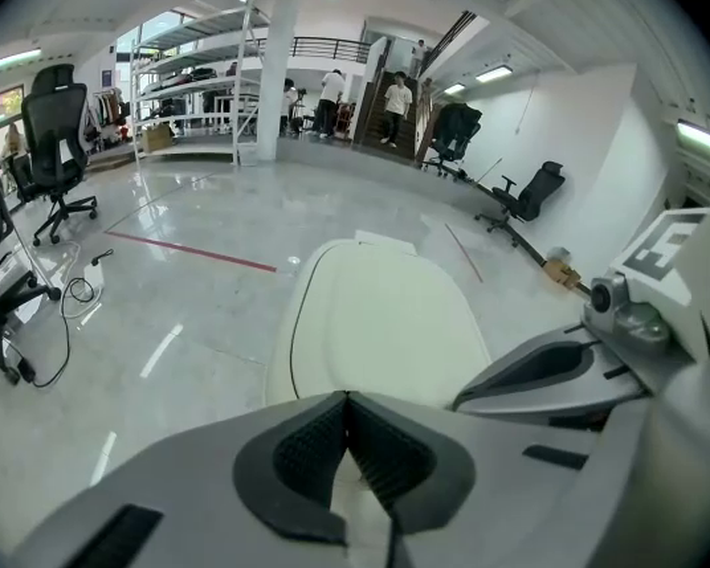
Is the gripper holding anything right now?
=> No, its jaws do not appear to be holding anything.
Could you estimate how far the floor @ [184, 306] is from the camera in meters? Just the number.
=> 0.54
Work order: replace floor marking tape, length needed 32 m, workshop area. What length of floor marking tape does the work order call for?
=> The work order calls for 32 m of floor marking tape.
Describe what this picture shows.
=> A fisheye view from a robot's gripper shows a bright room with a shiny grey floor, black office chairs, metal shelving, and a few people near a staircase in the background.
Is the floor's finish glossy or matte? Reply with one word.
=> Glossy
